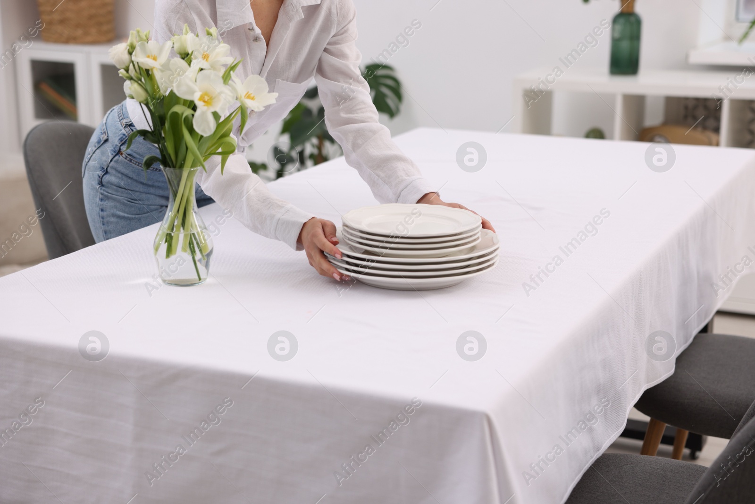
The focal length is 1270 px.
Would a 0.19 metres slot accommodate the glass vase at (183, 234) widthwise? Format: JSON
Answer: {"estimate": true}
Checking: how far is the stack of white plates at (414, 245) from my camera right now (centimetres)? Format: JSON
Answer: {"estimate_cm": 202.4}
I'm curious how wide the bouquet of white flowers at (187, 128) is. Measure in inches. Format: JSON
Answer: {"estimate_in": 9.1}
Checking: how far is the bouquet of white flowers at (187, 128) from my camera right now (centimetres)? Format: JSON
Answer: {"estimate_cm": 197.2}
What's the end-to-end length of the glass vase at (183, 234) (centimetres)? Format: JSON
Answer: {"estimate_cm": 18.8}
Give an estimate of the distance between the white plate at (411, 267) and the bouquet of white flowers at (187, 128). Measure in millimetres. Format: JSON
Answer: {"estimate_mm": 414}
